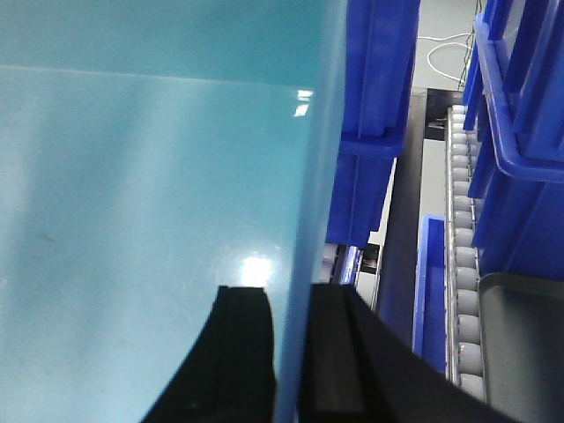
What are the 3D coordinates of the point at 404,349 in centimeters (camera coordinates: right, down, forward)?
(2.3, 2.9, 8.2)

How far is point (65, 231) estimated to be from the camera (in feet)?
0.722

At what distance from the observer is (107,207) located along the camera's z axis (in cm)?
22.3

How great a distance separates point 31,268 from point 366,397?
0.200 meters

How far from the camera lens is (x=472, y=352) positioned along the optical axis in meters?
0.464

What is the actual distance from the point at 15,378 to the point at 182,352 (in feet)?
0.267

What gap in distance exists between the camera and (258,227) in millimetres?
217

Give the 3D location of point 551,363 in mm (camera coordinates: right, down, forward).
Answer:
(264, 163, 428)

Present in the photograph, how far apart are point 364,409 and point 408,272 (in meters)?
0.446

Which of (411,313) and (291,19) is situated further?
(411,313)

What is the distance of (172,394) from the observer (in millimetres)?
72

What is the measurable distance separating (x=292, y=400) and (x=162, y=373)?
14.1cm

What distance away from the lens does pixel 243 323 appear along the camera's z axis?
0.093 meters

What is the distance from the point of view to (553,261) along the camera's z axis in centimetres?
47.6

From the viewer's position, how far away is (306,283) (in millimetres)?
103

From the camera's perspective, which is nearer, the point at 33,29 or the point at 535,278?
the point at 33,29

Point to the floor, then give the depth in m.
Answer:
(404, 198), 0.583 m
